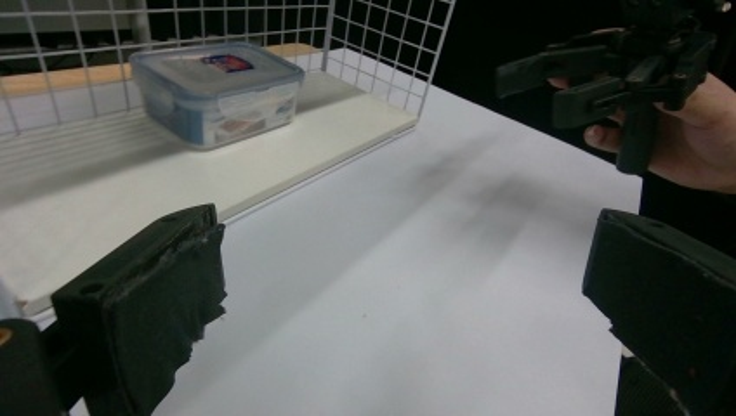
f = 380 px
(1) For pixel (648,234) and pixel (339,243), whose distance to the camera is larger? Tell me briefly.
Solution: Pixel (339,243).
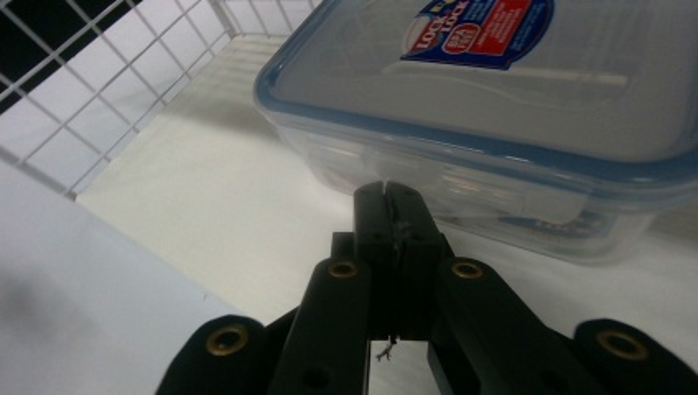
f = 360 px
(2) For pixel (219,234) and pixel (55,112), whose distance to the camera is larger? Tell me briefly.
Solution: Pixel (55,112).
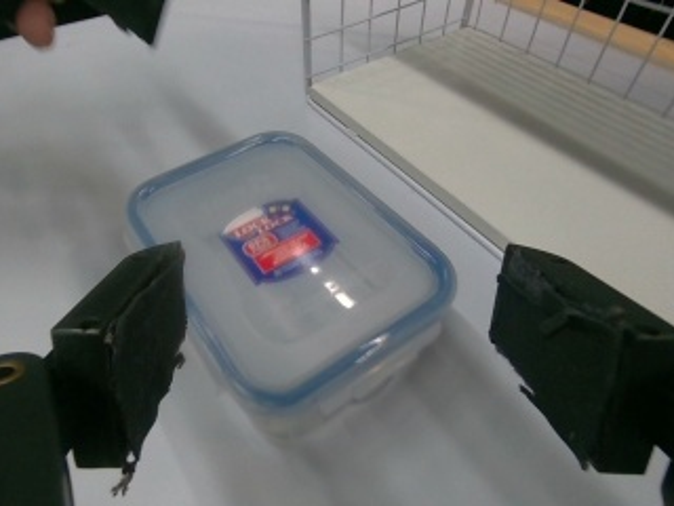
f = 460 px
(3) For pixel (588,294) and pixel (613,62), whose distance to the camera is larger? Tell me briefly.
Solution: Pixel (613,62).
